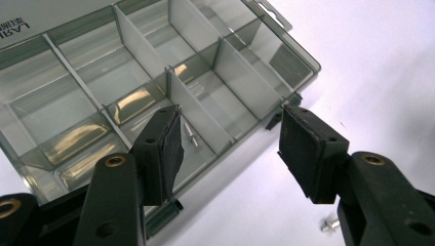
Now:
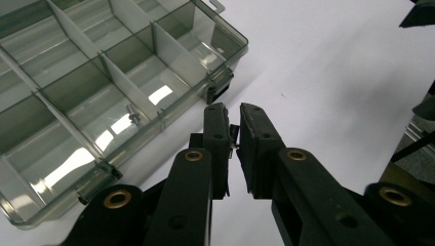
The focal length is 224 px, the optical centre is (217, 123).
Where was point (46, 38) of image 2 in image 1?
[102, 43]
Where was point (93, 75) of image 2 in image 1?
[155, 90]
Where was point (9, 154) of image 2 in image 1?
[61, 170]
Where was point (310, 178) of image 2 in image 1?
on the gripper
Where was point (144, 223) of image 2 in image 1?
on the gripper
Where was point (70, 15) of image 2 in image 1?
[128, 21]
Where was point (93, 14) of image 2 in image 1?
[150, 21]
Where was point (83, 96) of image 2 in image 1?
[139, 111]
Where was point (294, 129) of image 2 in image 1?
hidden
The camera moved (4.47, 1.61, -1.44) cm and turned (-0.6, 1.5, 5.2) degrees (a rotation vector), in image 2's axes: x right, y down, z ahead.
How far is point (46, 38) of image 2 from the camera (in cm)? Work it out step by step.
Same point in image 1: (102, 43)
Lens distortion: small
With the camera's turn undone = (102, 43) rotated by (0.6, -1.5, -5.2) degrees = (87, 50)
Disparity in x = 87 - 46 = 41 px
Pixels from centre = 87 - 217 = -130 px
Depth = (focal length * move right - pixels from centre * move ahead) / disparity = (224 * 4.47 - (-130) * (-1.44)) / 41 = (1001.28 - 187.2) / 41 = 814.08 / 41 = 19.9 cm
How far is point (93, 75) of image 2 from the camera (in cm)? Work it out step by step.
Same point in image 1: (155, 90)
Lens distortion: small
With the camera's turn undone = (155, 90) rotated by (0.6, -1.5, -5.2) degrees = (146, 93)
Disparity in x = 146 - 93 = 53 px
Pixels from centre = 146 - 217 = -71 px
Depth = (focal length * move right - pixels from centre * move ahead) / disparity = (224 * 4.47 - (-71) * (-1.44)) / 53 = (1001.28 - 102.24) / 53 = 899.04 / 53 = 17.0 cm
